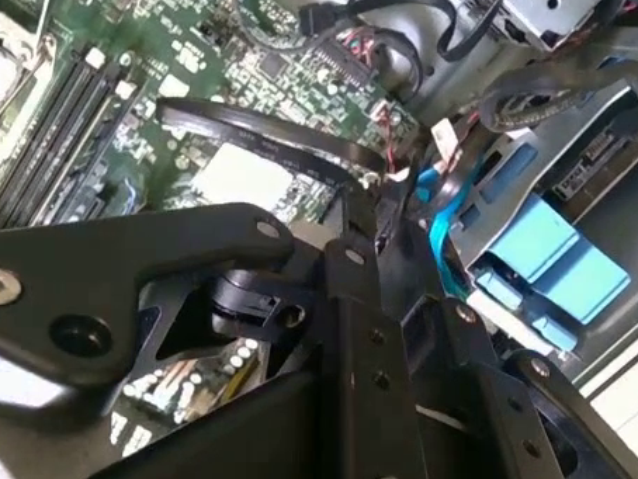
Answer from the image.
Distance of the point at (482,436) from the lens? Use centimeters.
about 8.2 cm
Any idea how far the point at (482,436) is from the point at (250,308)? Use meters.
about 0.047 m
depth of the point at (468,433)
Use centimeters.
about 8.6 cm
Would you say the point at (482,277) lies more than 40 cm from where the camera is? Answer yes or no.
no
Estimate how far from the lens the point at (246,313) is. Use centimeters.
about 10.5 cm
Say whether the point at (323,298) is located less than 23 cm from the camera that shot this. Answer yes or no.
yes
